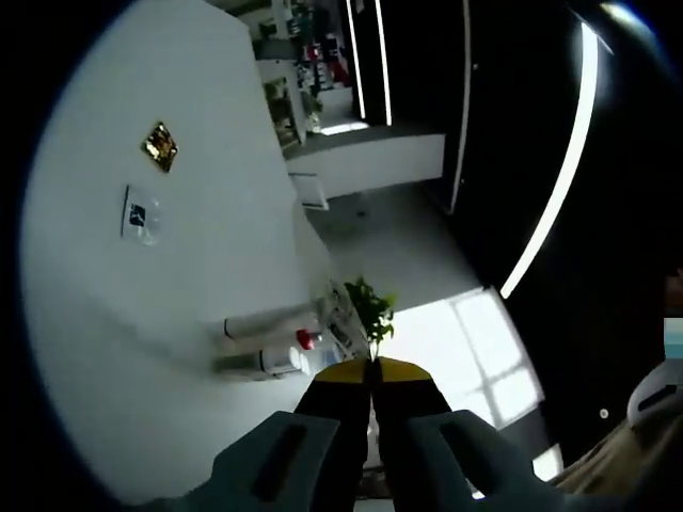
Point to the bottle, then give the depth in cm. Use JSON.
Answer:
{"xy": [288, 357], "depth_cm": 23.4}

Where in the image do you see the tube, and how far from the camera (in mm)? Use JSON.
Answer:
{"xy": [267, 320], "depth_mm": 247}

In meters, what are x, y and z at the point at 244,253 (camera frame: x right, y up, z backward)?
(-0.249, 0.019, -0.423)

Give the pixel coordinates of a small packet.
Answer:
(139, 213)

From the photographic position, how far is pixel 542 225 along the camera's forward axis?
4.877 feet

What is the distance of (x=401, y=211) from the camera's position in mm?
3437

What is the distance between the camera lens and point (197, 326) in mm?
222

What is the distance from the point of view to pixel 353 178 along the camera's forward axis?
281.9 centimetres

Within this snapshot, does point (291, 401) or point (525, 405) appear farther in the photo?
point (525, 405)

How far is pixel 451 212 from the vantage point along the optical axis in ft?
10.618

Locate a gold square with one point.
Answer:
(160,146)

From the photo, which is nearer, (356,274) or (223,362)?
(223,362)

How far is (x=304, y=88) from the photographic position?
3505mm

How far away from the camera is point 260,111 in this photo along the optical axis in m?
0.659

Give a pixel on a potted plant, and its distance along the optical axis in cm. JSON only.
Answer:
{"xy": [368, 309], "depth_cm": 107.6}

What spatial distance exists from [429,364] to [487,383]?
712mm

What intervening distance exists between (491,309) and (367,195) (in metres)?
2.585

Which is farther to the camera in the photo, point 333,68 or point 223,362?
point 333,68

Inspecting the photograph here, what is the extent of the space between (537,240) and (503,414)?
1.827 m

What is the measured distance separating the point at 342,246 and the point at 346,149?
130.3cm

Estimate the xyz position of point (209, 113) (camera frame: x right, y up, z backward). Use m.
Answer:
(-0.313, 0.300, -0.299)

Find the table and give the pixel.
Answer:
(128,320)

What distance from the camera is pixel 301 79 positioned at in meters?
3.394
